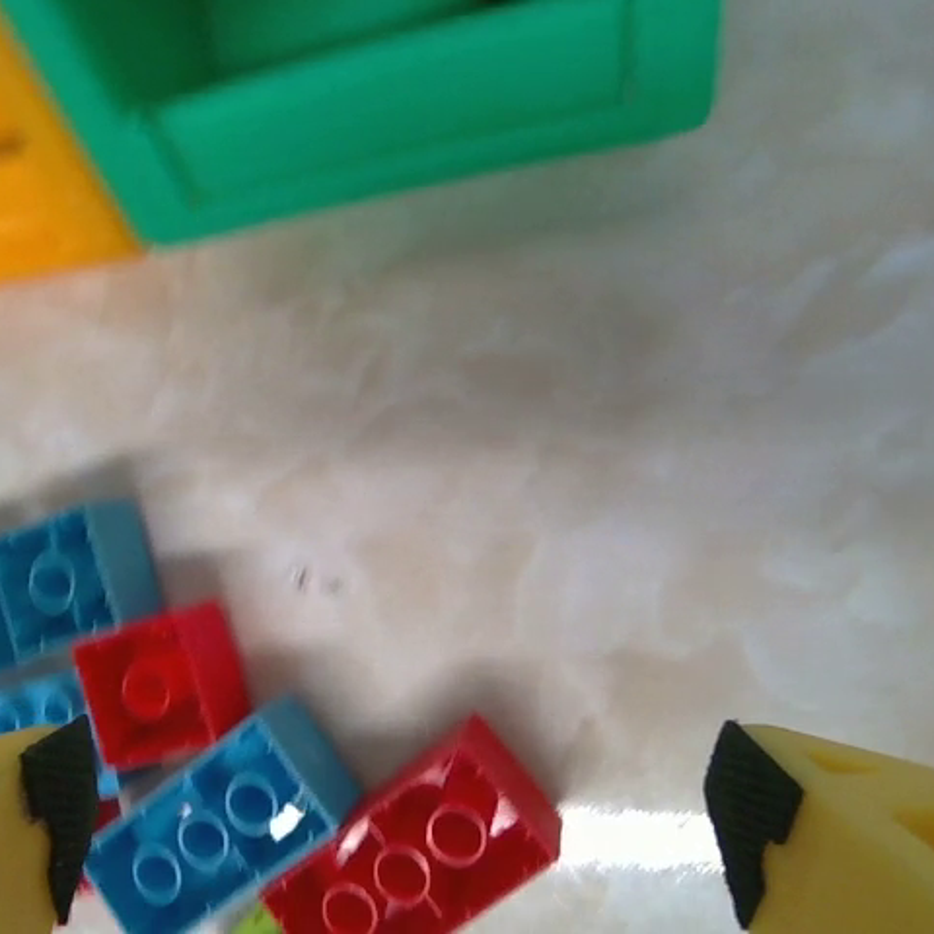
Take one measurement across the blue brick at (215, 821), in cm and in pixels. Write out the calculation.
Physical size ≈ 3.2 cm
Edge pixels: (180, 773), (264, 887)
Size in the image = √((264 - 180)² + (887 - 773)²) = 142 px
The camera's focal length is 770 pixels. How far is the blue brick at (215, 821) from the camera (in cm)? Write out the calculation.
Distance from the camera = focal length × physical size / size in the image = 770 × 3.2 / 142 = 17.4 cm
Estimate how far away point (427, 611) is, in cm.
18.7
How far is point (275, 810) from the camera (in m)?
0.17
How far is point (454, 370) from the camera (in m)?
0.18
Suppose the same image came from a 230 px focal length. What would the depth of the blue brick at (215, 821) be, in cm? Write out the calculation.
Distance from the camera = focal length × physical size / size in the image = 230 × 3.2 / 142 = 5.2 cm
